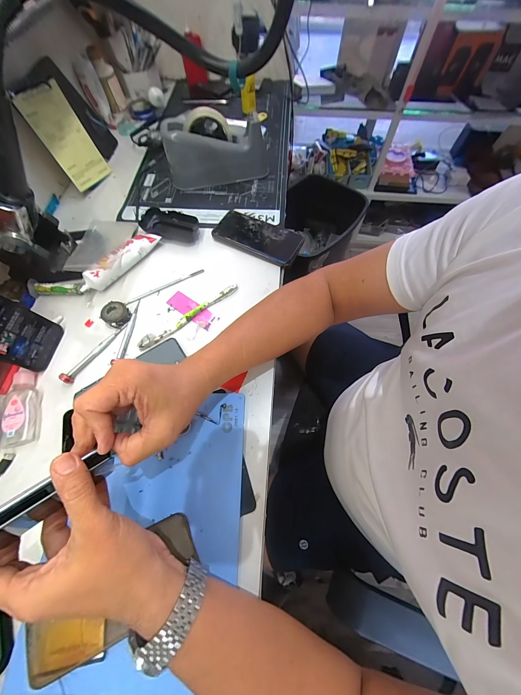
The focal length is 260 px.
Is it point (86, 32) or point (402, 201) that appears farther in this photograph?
point (402, 201)

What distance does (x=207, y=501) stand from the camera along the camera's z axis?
12.65 inches

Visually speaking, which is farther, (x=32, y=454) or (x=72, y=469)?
(x=32, y=454)

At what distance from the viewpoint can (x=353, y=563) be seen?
0.440 m

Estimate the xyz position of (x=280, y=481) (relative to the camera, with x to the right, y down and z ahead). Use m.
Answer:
(0.045, 0.287, 0.561)

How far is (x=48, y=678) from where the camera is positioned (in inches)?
10.05

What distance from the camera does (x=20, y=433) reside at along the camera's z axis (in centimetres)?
35.5

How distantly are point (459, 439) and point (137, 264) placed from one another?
523 millimetres

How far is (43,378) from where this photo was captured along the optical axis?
0.398m

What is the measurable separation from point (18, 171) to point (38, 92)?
0.284 m

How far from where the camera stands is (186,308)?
0.437m

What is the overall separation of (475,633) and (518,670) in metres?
0.020

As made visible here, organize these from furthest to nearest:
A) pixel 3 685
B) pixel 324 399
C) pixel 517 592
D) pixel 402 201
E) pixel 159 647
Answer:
pixel 402 201 → pixel 324 399 → pixel 3 685 → pixel 159 647 → pixel 517 592

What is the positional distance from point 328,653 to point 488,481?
24.5cm

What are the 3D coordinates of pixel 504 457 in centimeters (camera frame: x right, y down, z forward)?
(14.9, 6.7, 15.6)

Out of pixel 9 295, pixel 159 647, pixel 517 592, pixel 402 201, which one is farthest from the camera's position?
pixel 402 201

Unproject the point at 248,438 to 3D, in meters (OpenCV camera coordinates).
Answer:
(-0.015, 0.122, 0.351)

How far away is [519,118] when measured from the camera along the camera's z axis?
3.221ft

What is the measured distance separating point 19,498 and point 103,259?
14.34 inches

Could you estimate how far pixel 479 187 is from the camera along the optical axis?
119.4cm

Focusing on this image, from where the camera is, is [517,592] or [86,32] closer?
[517,592]

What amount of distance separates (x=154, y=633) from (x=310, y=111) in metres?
1.407

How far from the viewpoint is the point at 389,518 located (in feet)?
0.789
